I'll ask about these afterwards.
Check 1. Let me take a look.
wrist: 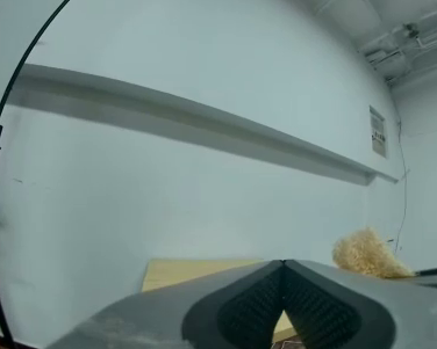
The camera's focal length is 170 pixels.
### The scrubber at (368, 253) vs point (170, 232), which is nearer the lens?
The scrubber at (368, 253).

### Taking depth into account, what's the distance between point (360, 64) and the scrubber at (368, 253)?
222.3 cm.

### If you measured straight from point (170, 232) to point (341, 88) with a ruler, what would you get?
158.3 cm.

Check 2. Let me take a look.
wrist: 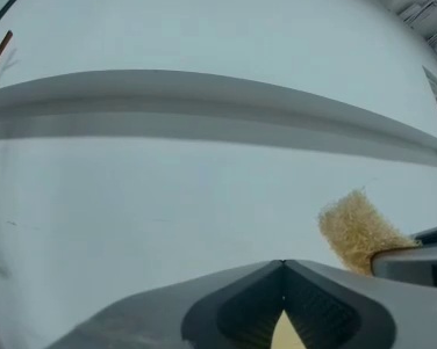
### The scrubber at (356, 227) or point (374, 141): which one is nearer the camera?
The scrubber at (356, 227).

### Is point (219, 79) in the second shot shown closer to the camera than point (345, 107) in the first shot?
Yes.

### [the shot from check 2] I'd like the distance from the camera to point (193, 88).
54.5 cm.

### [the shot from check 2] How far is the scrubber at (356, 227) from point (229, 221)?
47.0 cm.

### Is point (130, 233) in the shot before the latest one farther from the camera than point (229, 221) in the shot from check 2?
Yes.

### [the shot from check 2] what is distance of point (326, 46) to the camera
49.5 cm.

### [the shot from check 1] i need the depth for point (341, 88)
110.0 cm.

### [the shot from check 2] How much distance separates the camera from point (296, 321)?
8.3 cm.

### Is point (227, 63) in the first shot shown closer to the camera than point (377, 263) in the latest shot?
No.

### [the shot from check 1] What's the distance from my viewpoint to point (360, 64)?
128.4 cm.

